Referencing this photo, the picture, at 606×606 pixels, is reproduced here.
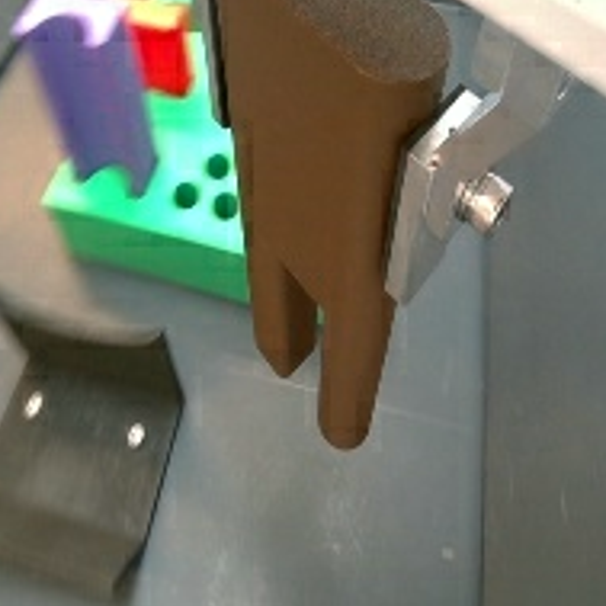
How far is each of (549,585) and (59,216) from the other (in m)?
0.375

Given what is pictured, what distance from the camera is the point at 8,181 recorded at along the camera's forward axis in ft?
1.456

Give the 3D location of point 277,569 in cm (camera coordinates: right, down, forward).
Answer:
(-1.6, 12.4, 31.6)

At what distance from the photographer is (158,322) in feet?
1.269

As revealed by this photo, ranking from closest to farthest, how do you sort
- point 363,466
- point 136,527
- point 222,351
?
point 136,527
point 363,466
point 222,351

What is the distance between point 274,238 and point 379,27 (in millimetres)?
70

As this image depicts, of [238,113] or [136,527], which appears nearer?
[238,113]

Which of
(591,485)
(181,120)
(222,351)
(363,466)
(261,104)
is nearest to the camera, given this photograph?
(261,104)

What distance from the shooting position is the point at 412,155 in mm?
102

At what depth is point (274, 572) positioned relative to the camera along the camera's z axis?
1.032 ft

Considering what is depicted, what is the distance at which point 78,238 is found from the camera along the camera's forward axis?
0.393 meters

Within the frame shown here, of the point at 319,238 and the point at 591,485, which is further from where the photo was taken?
the point at 591,485

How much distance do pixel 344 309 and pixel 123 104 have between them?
0.790 ft

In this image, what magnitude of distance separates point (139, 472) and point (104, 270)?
0.455ft

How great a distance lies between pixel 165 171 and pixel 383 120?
31.2 cm

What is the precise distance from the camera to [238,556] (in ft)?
1.045

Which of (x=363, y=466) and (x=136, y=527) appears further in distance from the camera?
(x=363, y=466)

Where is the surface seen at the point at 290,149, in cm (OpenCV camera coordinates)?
(-0.3, -3.0, 13.0)

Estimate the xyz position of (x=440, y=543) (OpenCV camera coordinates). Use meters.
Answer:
(0.087, 0.114, 0.323)

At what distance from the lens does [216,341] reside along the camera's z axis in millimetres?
380

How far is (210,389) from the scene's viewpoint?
0.364 m

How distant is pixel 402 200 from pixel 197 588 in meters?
0.263

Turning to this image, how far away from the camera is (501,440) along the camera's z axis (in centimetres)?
33.2
